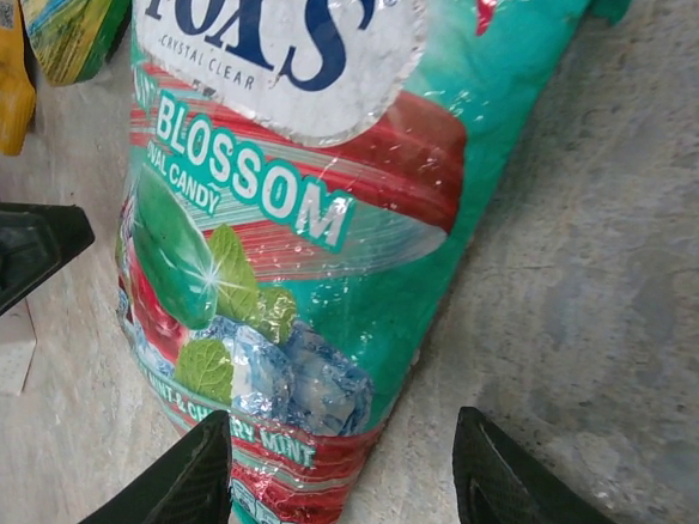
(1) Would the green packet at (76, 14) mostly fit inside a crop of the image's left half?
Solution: Yes
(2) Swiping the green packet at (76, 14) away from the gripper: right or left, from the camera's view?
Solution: Left
